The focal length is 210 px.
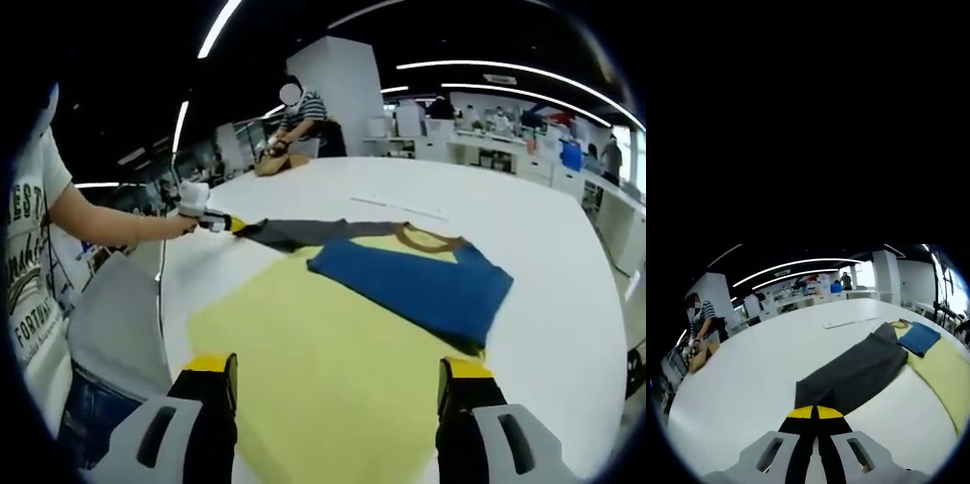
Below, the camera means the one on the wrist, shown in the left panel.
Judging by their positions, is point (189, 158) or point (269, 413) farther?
point (189, 158)

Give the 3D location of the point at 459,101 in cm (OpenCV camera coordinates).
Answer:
(340.8, -427.5, 384.0)

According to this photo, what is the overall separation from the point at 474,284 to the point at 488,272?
43 mm

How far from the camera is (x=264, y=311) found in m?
0.29

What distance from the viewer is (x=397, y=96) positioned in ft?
14.79

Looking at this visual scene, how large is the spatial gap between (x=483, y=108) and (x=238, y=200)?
6.15 meters

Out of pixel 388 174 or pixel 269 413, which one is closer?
pixel 269 413

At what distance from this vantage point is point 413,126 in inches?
77.74

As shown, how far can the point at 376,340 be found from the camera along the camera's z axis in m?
0.22

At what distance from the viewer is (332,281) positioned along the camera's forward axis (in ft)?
1.06

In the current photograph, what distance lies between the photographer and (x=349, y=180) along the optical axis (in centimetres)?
78.4

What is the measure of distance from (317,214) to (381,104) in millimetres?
3324

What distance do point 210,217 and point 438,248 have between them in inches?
18.86

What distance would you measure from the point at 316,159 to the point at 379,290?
4.688 feet

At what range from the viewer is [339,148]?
5.453ft

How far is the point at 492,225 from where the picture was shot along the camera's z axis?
0.37 meters

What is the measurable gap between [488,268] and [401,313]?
0.17 meters

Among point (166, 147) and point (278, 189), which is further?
point (166, 147)

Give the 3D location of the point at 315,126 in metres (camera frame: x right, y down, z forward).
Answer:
(-0.140, -1.033, 1.432)

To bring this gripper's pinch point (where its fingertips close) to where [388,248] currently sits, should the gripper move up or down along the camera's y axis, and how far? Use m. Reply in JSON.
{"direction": "up", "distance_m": 0.074}

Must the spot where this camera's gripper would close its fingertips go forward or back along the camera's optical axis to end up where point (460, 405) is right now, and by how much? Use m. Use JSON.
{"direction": "back", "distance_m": 0.071}

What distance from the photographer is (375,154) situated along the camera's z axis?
9.223ft

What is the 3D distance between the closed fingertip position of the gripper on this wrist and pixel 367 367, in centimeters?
9.4

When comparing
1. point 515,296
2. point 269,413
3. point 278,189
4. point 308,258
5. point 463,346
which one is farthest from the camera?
point 278,189

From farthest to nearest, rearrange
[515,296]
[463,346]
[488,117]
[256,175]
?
1. [488,117]
2. [256,175]
3. [515,296]
4. [463,346]

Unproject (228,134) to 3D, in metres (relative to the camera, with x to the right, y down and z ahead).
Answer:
(-2.636, -3.141, 4.250)

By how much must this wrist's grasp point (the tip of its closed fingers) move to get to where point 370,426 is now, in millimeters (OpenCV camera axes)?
(21, 93, 19)
